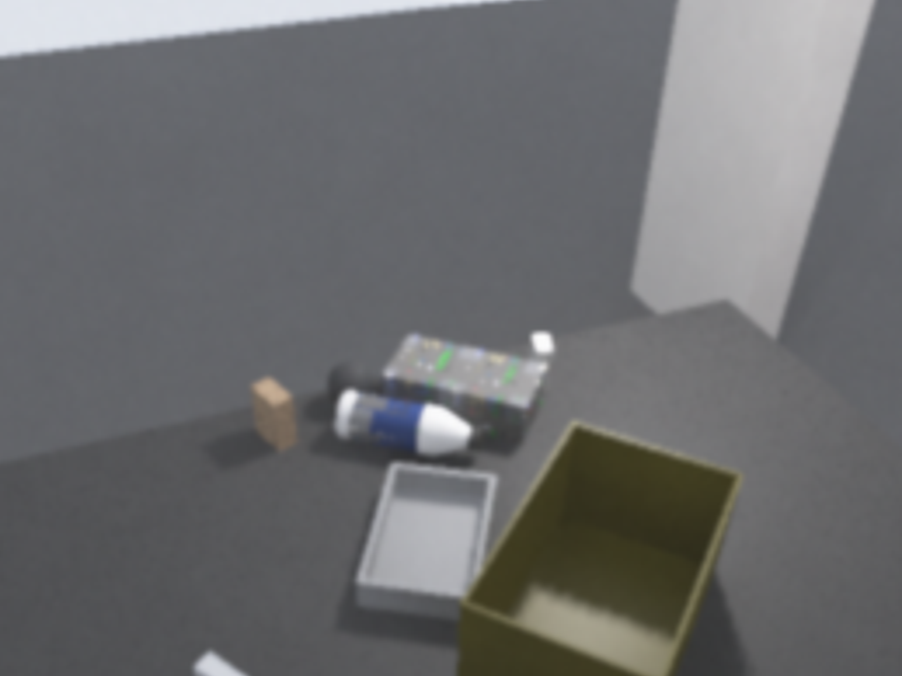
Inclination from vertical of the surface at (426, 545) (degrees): 90
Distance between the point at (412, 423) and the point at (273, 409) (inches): 6.6
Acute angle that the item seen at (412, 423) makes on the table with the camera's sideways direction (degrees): 15
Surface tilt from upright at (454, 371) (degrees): 89
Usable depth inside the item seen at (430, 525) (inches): 1.2
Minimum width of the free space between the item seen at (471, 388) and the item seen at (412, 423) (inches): 0.7
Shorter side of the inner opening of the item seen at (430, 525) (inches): 4.3
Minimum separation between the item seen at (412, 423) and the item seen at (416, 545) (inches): 1.8
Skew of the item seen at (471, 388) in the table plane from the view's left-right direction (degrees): 19
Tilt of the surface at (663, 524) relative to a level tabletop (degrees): 90
